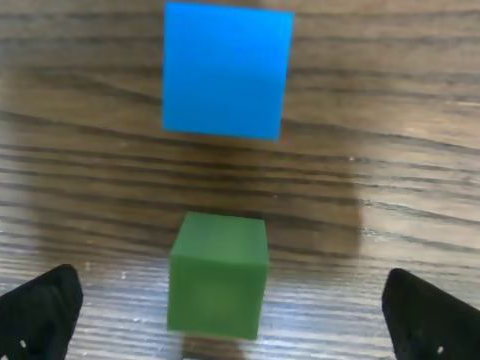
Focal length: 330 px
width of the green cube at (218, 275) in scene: 1in
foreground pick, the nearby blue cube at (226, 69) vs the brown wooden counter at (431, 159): the nearby blue cube
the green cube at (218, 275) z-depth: 3in
